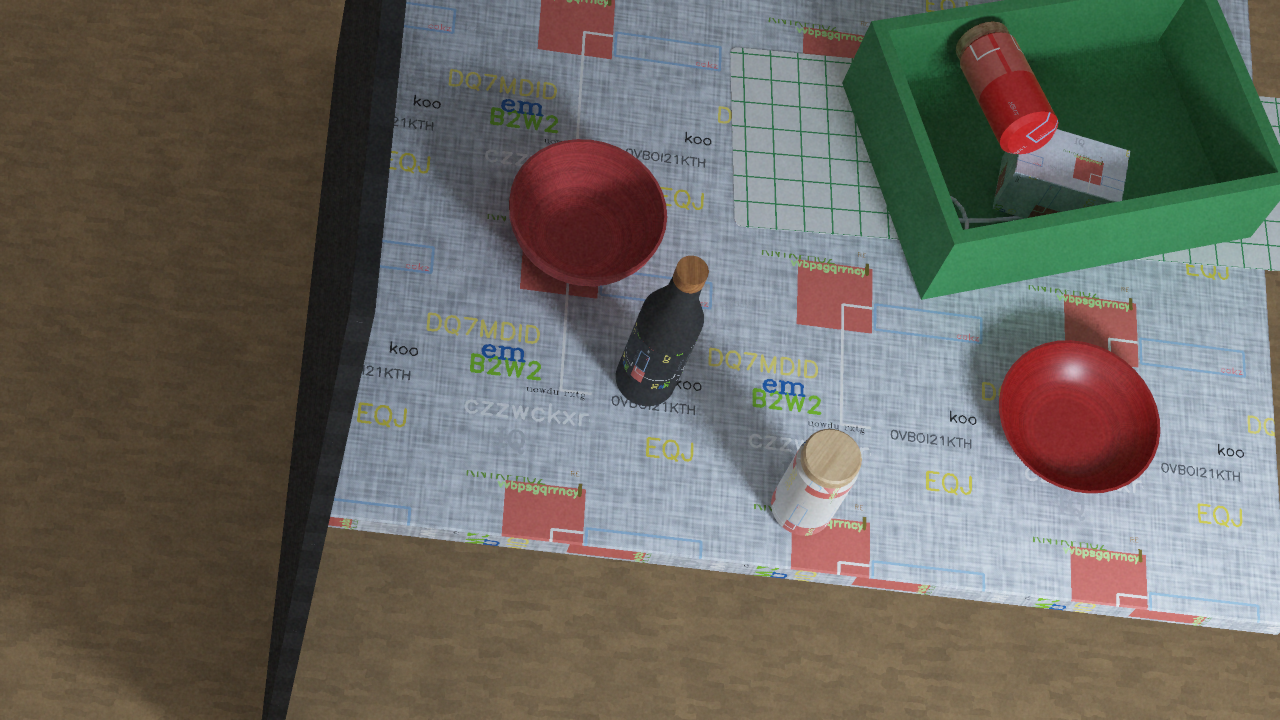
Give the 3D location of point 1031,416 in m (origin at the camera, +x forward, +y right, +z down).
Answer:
(2.762, 0.391, 0.056)

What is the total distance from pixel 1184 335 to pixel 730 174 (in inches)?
19.53

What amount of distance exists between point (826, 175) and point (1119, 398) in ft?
1.232

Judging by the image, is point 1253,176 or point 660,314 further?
point 1253,176

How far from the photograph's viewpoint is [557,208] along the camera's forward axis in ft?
9.070

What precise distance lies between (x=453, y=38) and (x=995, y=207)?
585 millimetres

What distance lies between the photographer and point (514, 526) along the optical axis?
2612 millimetres

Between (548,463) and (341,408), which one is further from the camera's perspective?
(548,463)

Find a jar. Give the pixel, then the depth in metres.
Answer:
(1006, 88), 2.766 metres

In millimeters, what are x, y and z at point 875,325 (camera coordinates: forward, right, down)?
(2780, 237, -35)

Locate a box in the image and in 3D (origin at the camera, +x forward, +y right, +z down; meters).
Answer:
(1061, 177), at (2.794, 0.426, -0.185)

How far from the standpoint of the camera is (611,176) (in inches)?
108.85

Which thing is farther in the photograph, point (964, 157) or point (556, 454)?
point (964, 157)

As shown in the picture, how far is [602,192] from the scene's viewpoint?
9.095 ft

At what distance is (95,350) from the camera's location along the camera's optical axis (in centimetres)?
350.0

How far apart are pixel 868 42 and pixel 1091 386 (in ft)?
1.362

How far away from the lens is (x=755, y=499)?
2671 millimetres

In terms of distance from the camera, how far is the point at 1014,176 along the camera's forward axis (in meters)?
2.793

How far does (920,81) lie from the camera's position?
291.4cm
